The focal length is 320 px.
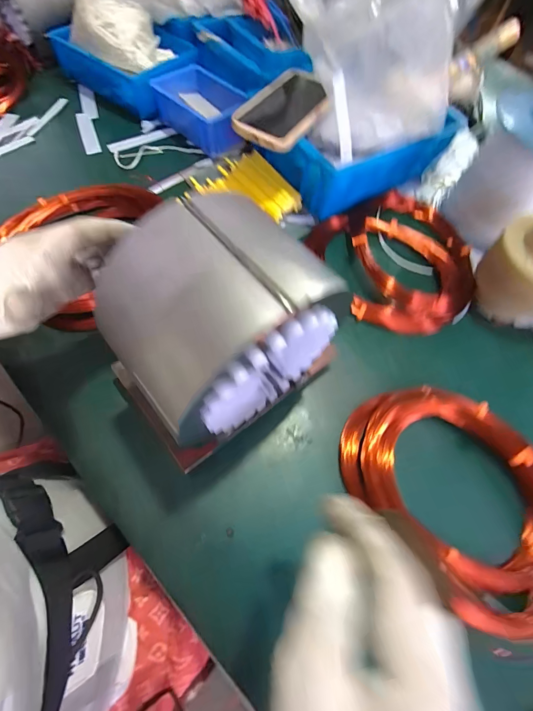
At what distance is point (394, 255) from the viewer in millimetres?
466

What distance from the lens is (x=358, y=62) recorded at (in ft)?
1.24

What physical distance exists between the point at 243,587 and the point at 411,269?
435 millimetres

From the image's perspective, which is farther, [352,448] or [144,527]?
[352,448]

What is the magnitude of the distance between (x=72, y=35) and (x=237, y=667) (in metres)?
0.85

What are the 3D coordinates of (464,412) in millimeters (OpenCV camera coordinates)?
(208, 60, 337)

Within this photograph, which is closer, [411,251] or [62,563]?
[62,563]

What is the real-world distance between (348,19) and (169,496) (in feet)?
1.78

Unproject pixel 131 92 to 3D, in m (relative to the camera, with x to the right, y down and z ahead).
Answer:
(-0.220, -0.428, 0.522)

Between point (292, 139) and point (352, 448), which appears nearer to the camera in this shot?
point (352, 448)

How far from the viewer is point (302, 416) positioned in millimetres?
348

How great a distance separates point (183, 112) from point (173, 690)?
78.6cm

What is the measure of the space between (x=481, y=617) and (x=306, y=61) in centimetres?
69.7

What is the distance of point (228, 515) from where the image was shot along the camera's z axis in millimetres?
299

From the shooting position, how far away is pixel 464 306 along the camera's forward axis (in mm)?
407

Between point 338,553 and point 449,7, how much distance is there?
19.95 inches

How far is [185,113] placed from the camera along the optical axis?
50.8cm

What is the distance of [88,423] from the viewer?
323 millimetres

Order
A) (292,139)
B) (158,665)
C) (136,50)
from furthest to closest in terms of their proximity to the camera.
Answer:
(136,50), (292,139), (158,665)

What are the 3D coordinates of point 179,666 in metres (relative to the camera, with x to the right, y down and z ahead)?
(-0.096, 0.343, 0.354)

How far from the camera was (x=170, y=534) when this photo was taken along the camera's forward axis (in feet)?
0.94

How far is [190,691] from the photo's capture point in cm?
48.5

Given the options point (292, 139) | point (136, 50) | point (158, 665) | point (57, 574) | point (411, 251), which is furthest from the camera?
point (136, 50)
